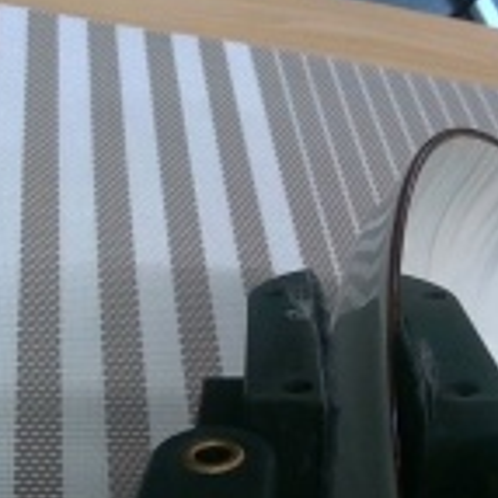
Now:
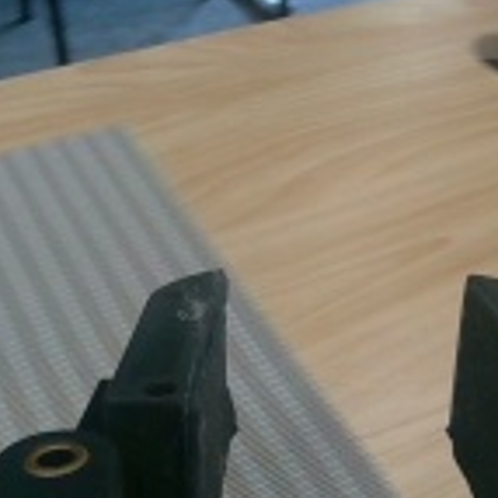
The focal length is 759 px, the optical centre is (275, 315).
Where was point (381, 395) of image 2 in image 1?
out of view
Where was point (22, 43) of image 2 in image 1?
hidden
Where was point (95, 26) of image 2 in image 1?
hidden
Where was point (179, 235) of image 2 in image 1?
out of view
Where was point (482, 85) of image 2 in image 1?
out of view
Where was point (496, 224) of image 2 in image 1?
out of view
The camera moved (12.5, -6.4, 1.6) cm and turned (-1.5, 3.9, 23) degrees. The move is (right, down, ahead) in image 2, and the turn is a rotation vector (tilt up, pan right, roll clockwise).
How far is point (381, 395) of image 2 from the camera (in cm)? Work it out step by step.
Same point in image 1: out of view, so can't triangulate
Estimated depth ≈ 27.3 cm
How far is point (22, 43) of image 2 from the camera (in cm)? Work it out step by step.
Same point in image 1: hidden, so can't triangulate
Estimated depth ≈ 150.8 cm
